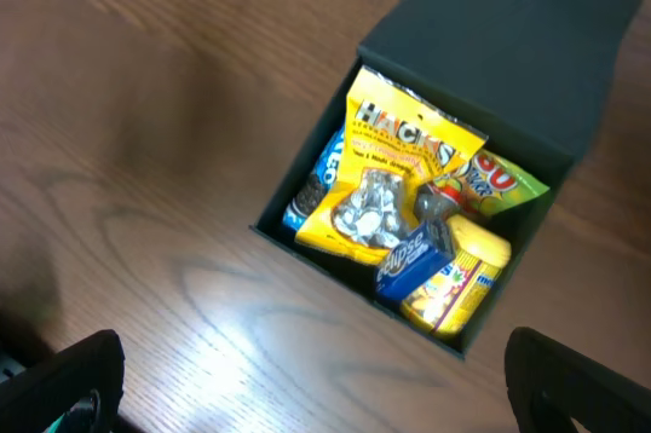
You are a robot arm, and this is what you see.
Tell me the along-axis distance from the gripper's tips to the yellow bag at (407,143). Report lengths in m. No need to be exact. Return JSON.
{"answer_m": 0.24}

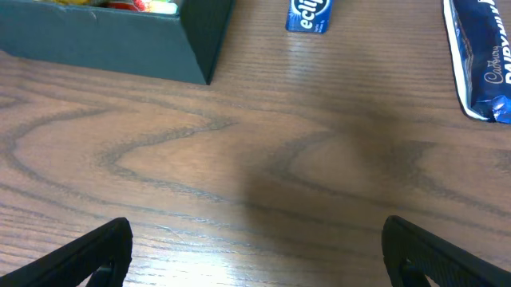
Tell me the along-axis distance from the gripper's tips to the matte dark square cardboard box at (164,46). Report lengths in m. No need to be exact. Return JSON.
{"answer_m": 0.13}

